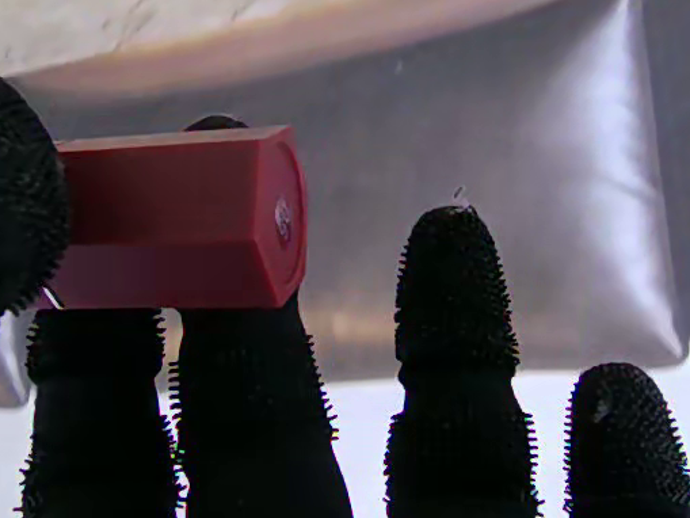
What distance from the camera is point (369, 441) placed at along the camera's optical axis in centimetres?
41.1

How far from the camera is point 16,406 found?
0.480 metres

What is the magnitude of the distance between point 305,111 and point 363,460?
0.655 feet

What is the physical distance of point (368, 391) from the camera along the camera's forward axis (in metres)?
0.412

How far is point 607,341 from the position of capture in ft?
1.249

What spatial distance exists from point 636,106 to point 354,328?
0.612ft

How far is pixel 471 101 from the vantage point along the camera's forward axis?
402 millimetres

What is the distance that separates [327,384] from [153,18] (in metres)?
0.224

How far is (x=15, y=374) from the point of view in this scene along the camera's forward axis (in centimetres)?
48.0

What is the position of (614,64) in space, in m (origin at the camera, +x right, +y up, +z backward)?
(0.137, 0.099, -0.383)

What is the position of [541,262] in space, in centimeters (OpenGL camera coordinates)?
(10.1, -0.2, -39.0)

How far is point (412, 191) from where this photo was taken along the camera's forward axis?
41.0cm

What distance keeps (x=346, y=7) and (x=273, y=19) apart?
4.4cm

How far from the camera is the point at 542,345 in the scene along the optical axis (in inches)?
15.29

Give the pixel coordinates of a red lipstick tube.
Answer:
[167, 214]
